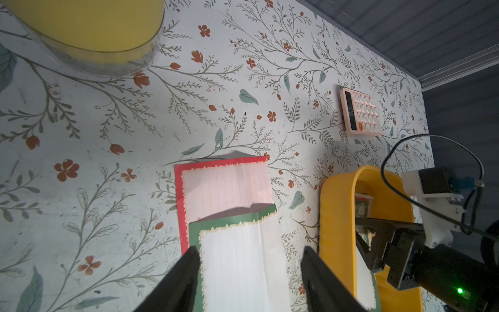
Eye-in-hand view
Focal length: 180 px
Question: Relative to the pink calculator, does the gripper go toward or away from it when sliding slightly right in the camera's view?
Answer: toward

Question: If the robot grabbed at the view's centre and missed the pink calculator, which way should the next attempt move, left or right?
Answer: right

